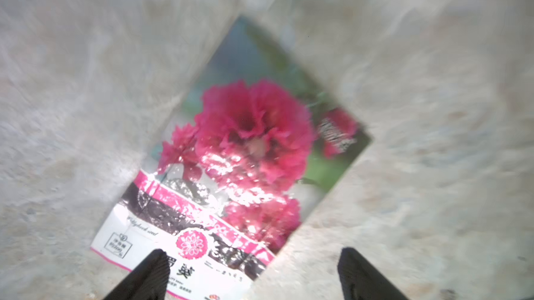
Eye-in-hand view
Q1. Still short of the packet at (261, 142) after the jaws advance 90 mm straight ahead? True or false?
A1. false

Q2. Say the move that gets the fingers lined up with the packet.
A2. That's 6 mm right and 29 mm up.

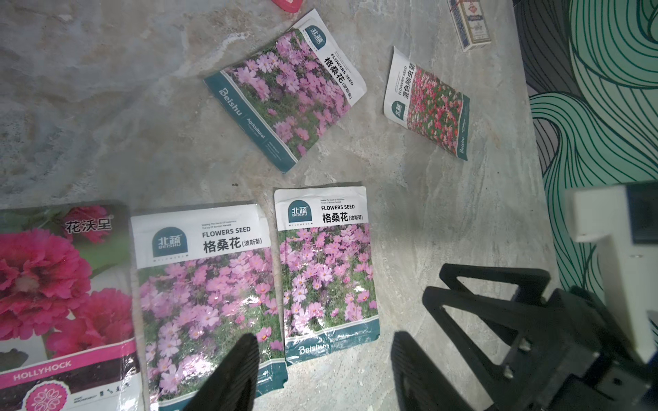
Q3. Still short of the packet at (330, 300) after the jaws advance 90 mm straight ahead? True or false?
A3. true

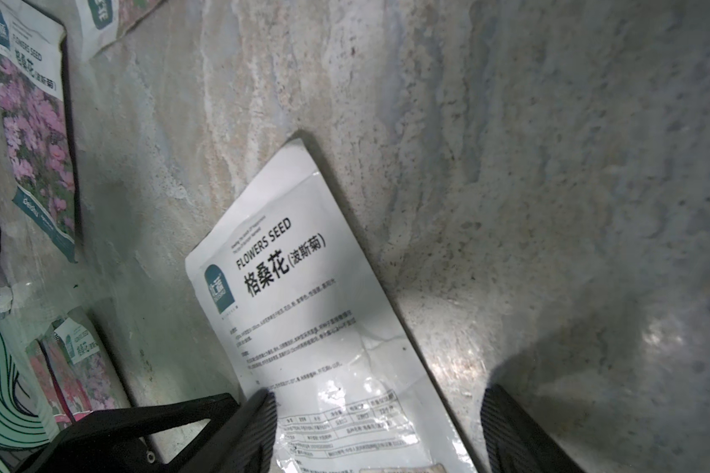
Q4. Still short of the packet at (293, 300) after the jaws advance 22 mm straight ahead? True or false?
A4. true

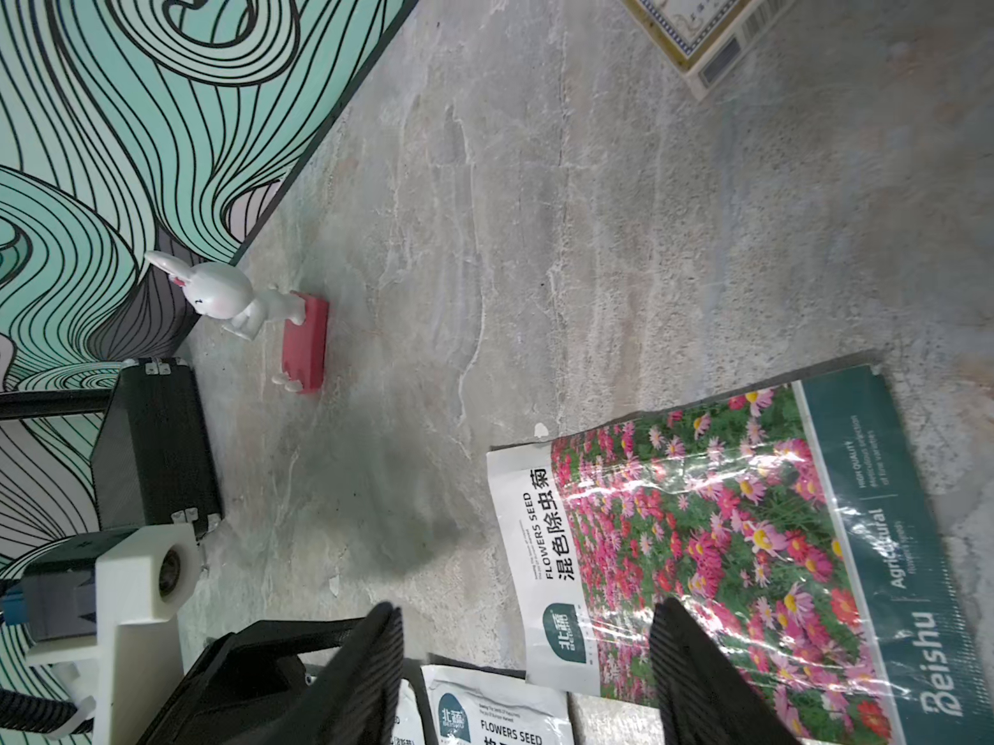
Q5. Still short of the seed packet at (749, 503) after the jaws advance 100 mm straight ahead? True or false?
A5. false

